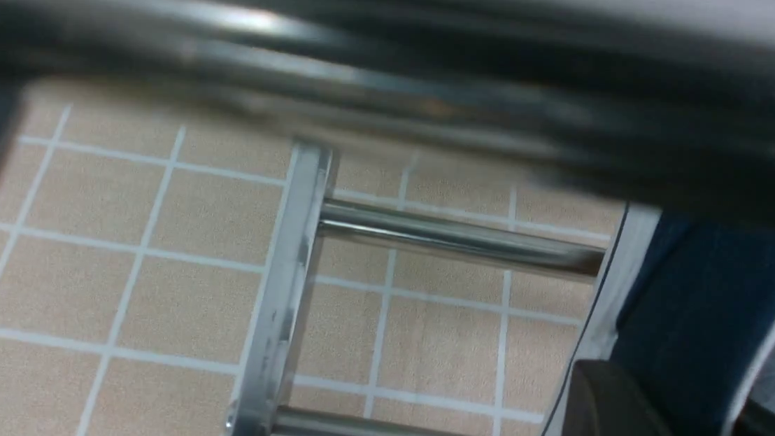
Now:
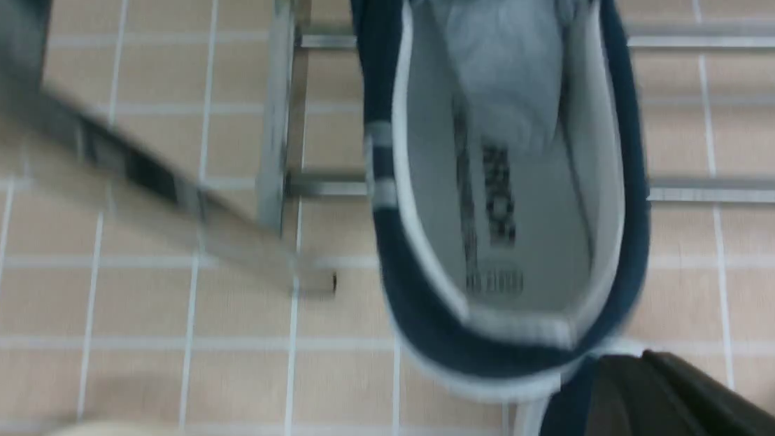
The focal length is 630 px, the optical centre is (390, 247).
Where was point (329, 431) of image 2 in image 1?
out of view
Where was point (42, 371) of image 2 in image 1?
out of view
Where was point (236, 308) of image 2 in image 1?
out of view
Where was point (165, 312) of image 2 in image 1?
out of view
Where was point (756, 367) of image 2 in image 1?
out of view
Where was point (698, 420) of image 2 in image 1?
on the gripper
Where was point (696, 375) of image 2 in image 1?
on the gripper
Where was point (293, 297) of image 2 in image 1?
out of view
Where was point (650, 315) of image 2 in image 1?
out of view
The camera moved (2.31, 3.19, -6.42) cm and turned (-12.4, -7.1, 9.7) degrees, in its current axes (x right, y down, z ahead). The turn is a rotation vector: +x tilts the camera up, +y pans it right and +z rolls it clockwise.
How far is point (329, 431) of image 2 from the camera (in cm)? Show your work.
Same point in image 1: out of view, so can't triangulate
Estimated depth: about 28.4 cm
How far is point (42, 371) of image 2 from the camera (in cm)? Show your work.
Same point in image 1: out of view, so can't triangulate
Estimated depth: about 29.8 cm
